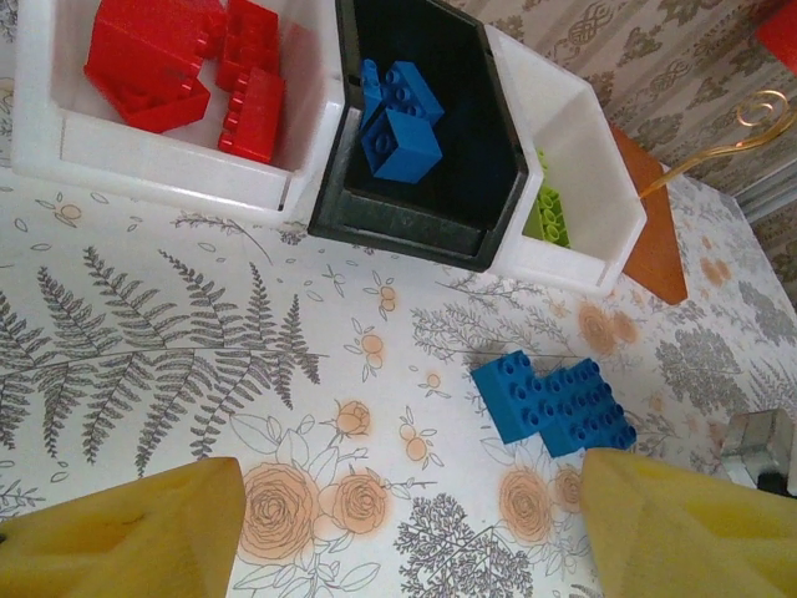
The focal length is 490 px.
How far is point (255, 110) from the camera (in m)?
0.257
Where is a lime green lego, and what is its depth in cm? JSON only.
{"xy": [546, 218], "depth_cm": 38.1}
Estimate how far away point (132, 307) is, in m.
0.212
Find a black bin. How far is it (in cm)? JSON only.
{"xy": [450, 218], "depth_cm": 28.3}
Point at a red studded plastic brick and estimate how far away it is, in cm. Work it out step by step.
Position in the image: (255, 102)
Edges: (229, 107), (278, 120)
Size in pixels = √((278 - 229)² + (120 - 107)²) = 51 px
True size ≈ 2.8 cm
Distance from the camera = focal length × true size / size in pixels = 490 × 2.8 / 51 = 26.9 cm
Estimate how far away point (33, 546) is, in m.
0.063
